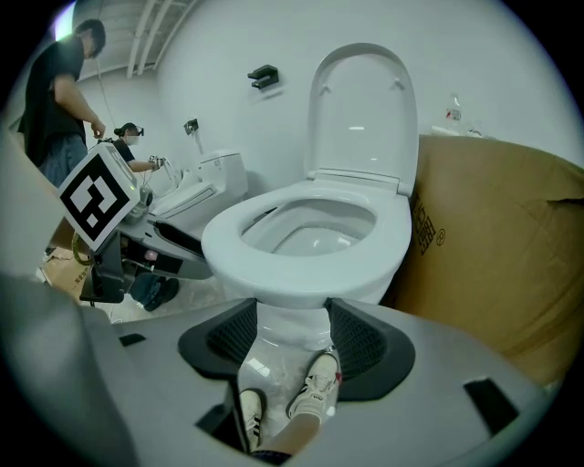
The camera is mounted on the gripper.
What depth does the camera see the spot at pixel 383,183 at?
~37.8 cm.
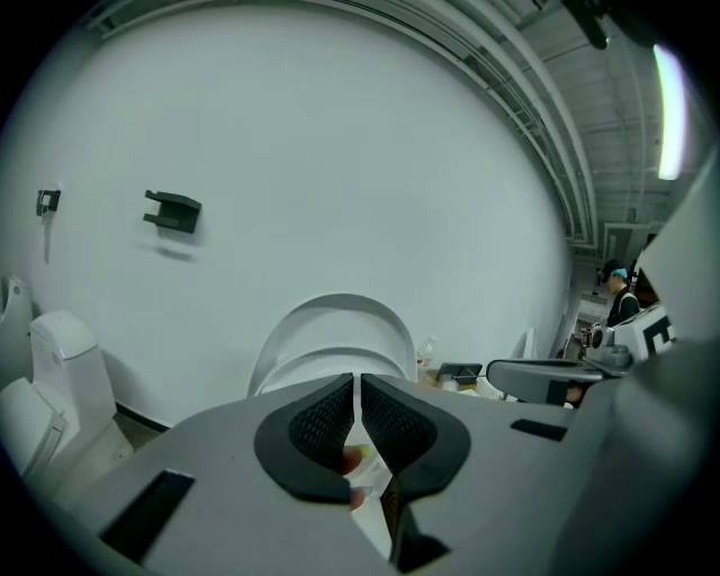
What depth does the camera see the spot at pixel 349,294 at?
~32.2 cm.
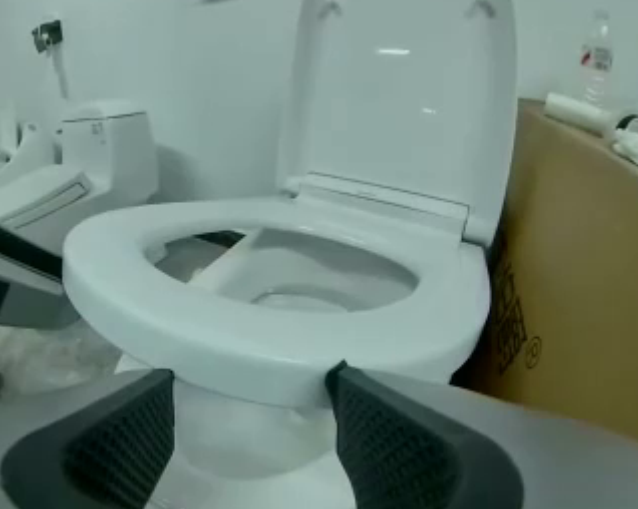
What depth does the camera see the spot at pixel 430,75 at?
~43.7 cm.
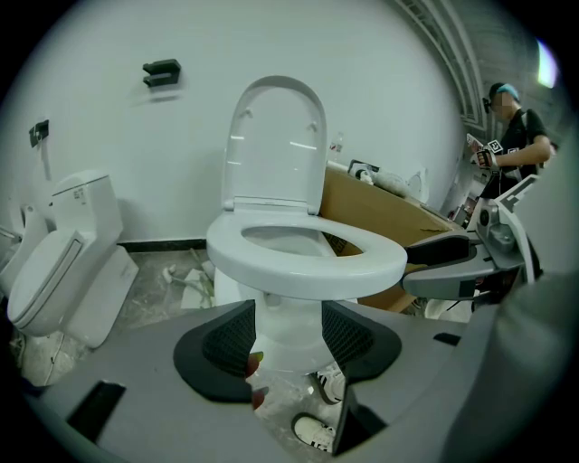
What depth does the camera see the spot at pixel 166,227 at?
~69.5 cm.
